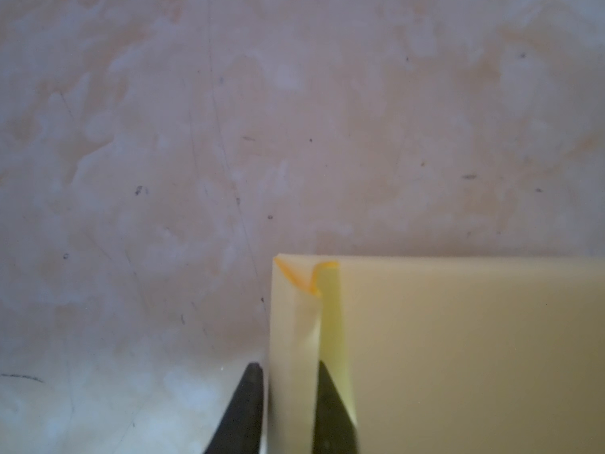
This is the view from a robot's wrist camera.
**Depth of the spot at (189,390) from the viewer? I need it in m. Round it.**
0.12 m

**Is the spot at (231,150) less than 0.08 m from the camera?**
no

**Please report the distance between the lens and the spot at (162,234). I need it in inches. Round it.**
5 in

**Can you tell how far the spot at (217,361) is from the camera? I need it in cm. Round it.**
12 cm

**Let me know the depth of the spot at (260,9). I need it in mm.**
118 mm

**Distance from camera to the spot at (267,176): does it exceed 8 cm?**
yes

